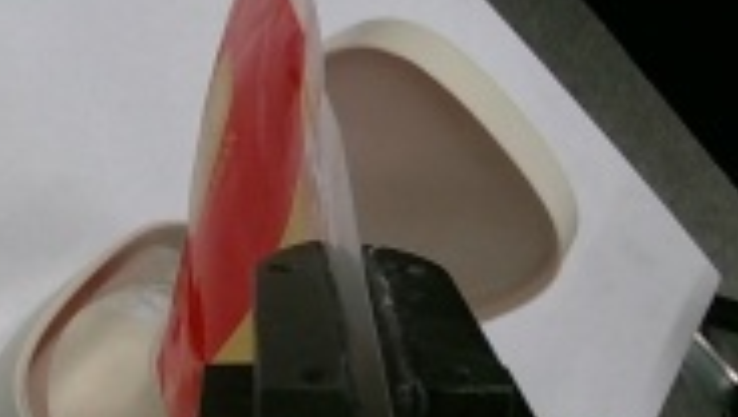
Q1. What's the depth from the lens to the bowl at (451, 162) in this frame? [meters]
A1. 0.187 m

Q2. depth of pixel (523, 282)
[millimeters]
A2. 197 mm

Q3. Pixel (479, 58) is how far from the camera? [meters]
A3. 0.451 m

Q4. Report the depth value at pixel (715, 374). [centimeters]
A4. 152.0 cm

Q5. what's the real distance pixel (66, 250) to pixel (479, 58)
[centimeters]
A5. 23.6 cm

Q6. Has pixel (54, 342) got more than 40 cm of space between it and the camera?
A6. no

